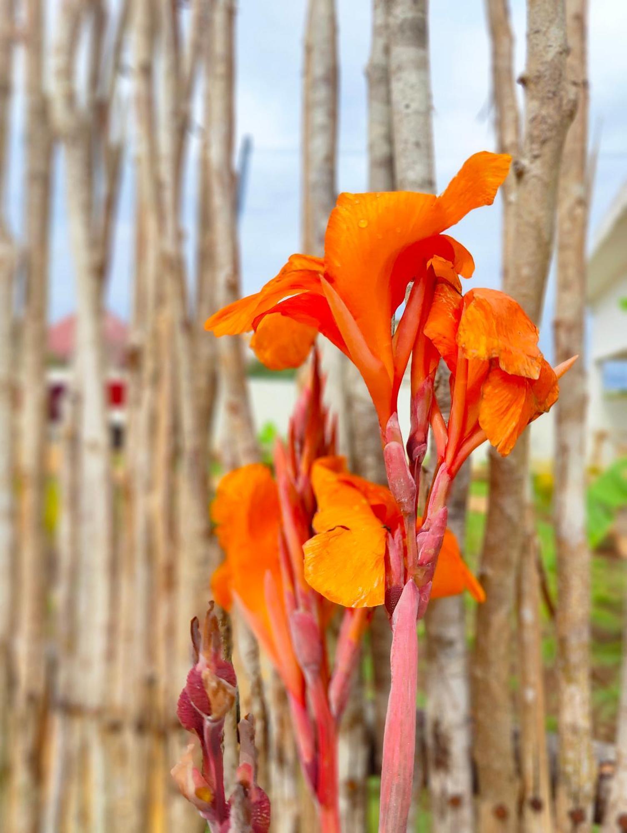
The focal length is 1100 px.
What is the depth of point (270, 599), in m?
0.62
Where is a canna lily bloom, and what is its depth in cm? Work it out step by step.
Location: (372, 276)
Edge pixels: (267, 361), (507, 161)
Size in pixels = √((507 − 267)² + (361 − 161)²) = 312 px
True size ≈ 14.0 cm
Depth = focal length × true size / size in pixels = 1100 × 14.0 / 312 = 49.4 cm
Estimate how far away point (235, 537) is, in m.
0.65
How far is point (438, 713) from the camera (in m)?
0.73
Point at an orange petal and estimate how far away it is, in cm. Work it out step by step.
Location: (372, 255)
Edge pixels: (381, 193), (389, 371)
Size in pixels = √((389 − 381)² + (371 − 193)²) = 178 px
True size ≈ 7.9 cm
Depth = focal length × true size / size in pixels = 1100 × 7.9 / 178 = 48.8 cm
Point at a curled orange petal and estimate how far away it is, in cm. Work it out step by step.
Location: (248, 541)
Edge pixels: (245, 466), (270, 651)
Size in pixels = √((270 − 245)² + (651 − 466)²) = 187 px
True size ≈ 11.0 cm
Depth = focal length × true size / size in pixels = 1100 × 11.0 / 187 = 64.7 cm
